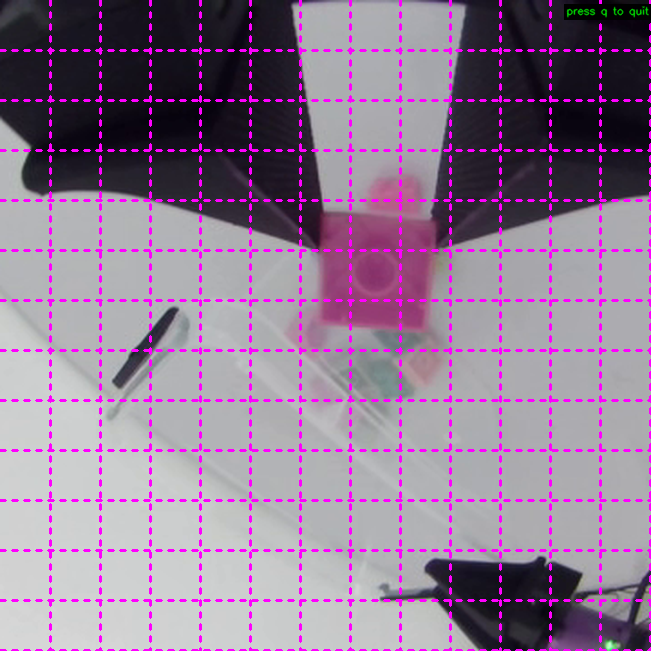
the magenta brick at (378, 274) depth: 103 millimetres.
